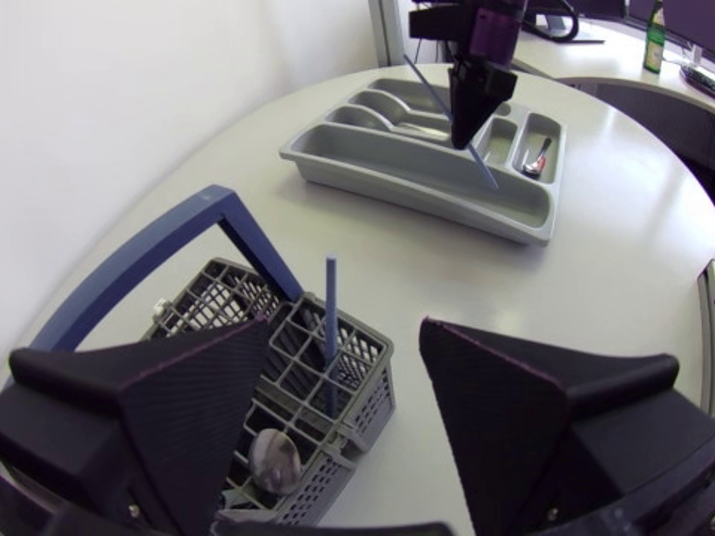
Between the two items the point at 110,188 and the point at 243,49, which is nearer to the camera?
the point at 110,188

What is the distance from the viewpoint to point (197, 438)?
2.56 inches

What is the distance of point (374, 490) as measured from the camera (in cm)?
22.3

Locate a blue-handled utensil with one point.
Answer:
[329,316]

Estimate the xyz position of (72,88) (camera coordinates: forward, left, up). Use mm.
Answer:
(418, 569, 346)

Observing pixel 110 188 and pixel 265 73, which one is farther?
pixel 265 73

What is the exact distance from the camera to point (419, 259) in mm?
402

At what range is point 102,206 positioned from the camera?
58.0cm

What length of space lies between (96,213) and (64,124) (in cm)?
21.4

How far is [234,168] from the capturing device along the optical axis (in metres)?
0.586

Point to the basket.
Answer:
(216, 304)

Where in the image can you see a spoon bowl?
(274, 457)

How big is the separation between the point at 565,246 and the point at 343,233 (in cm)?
29.7

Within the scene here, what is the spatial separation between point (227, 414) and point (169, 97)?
78.8cm

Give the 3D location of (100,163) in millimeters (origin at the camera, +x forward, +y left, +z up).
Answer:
(544, 550, 215)

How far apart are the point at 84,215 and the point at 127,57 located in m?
0.360

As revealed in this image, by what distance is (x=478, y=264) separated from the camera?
385 millimetres

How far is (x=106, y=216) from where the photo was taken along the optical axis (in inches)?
23.53

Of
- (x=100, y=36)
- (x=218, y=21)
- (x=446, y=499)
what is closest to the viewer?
(x=446, y=499)

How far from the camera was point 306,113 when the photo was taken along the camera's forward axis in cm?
64.9
